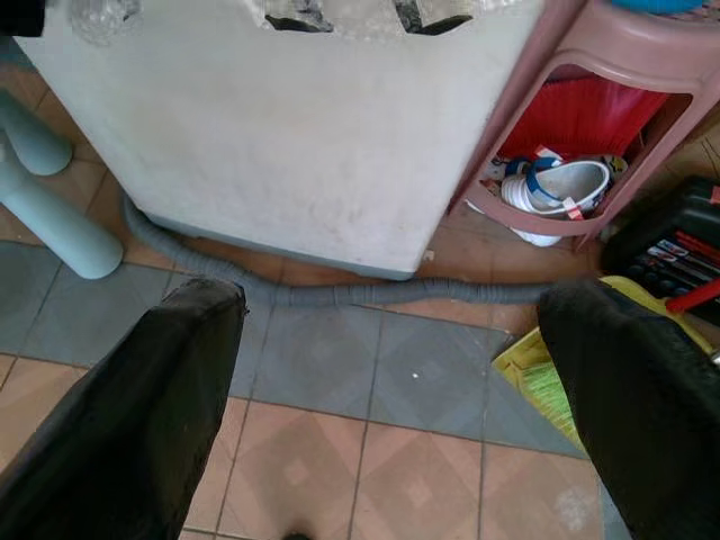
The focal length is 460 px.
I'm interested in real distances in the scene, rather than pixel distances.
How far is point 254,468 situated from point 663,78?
850mm

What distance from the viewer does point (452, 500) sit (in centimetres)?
80.2

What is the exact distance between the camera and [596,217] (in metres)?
0.89

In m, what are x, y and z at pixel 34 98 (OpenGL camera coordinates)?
(-0.755, 0.384, -1.068)

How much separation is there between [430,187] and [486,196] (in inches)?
13.60

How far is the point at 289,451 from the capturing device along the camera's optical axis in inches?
31.94

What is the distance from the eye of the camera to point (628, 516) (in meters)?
0.07

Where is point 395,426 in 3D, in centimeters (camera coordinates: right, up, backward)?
(7.2, -30.7, -84.5)

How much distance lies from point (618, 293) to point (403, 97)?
39.2cm

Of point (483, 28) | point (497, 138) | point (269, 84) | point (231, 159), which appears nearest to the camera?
point (483, 28)

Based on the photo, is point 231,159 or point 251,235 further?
point 251,235

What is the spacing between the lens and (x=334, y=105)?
469mm

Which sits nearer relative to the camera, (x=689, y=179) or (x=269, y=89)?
(x=269, y=89)

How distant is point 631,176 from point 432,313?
1.479ft

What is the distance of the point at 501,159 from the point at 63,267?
0.92 metres

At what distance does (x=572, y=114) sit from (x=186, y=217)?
0.76 meters

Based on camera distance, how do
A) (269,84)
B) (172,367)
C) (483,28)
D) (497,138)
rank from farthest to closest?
(497,138)
(269,84)
(483,28)
(172,367)

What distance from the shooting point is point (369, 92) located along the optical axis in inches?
17.38

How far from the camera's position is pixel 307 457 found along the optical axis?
81.0 centimetres

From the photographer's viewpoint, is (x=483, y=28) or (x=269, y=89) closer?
(x=483, y=28)

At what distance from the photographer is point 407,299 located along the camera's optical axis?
924 millimetres

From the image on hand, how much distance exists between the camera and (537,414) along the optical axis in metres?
0.87

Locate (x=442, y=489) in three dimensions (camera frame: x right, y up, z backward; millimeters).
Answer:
(154, -407, -807)
